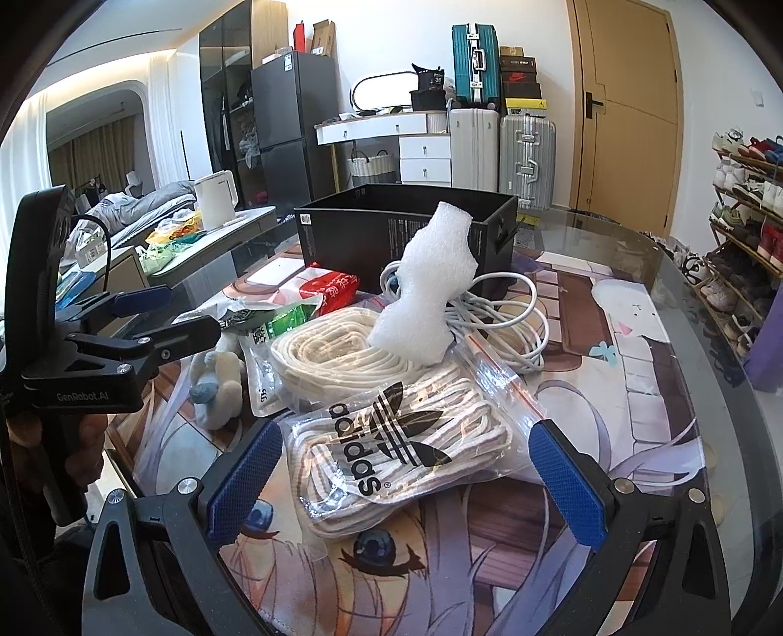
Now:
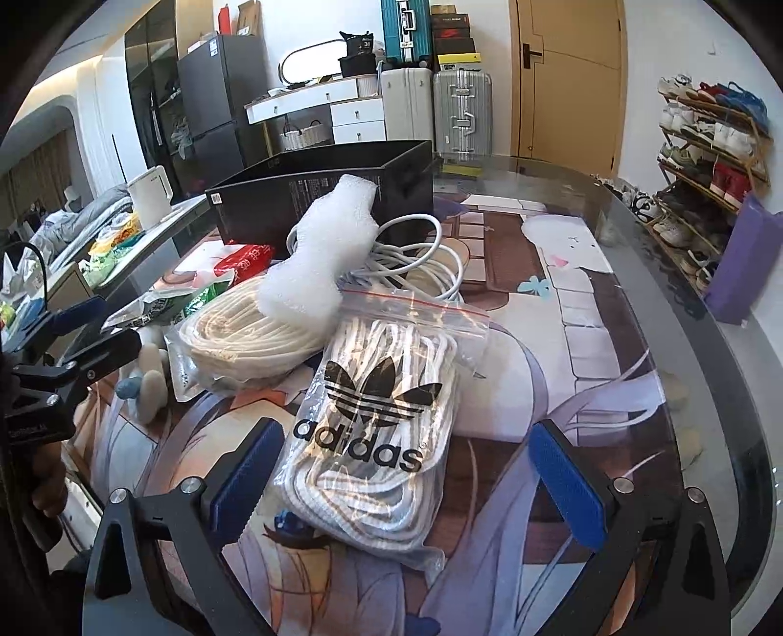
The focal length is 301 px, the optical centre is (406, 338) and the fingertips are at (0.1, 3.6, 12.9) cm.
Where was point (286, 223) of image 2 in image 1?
[375, 257]
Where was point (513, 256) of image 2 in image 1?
[585, 319]
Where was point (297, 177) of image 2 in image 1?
[395, 216]
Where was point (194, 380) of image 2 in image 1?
[275, 398]
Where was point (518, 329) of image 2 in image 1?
[589, 391]
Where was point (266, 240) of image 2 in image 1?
[351, 271]
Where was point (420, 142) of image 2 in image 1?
[508, 198]
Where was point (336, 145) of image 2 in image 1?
[419, 185]
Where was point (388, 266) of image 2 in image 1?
[480, 317]
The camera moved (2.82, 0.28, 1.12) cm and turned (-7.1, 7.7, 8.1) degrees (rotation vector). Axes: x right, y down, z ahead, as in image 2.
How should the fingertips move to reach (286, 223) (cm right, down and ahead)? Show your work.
Match in image 1: (375, 257)
Lens distortion: too large to triangulate
Depth ≈ 19.7 cm
Right of the camera ≈ -8.8 cm
Down from the camera ≈ -8.5 cm
From the fingertips = (right, down, depth) - fingertips = (-8.8, -8.5, 19.7) - (0.1, 3.6, 12.9) = (-8.9, -12.1, 6.8) cm
Would the fingertips close on that exact spot? no
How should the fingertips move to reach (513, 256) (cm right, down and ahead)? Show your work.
Match in image 1: (585, 319)
Lens distortion: too large to triangulate
Depth ≈ 21.4 cm
Right of the camera ≈ 8.2 cm
Down from the camera ≈ -6.3 cm
From the fingertips = (right, down, depth) - fingertips = (8.2, -6.3, 21.4) - (0.1, 3.6, 12.9) = (8.1, -9.9, 8.5) cm
Would the fingertips close on that exact spot? no
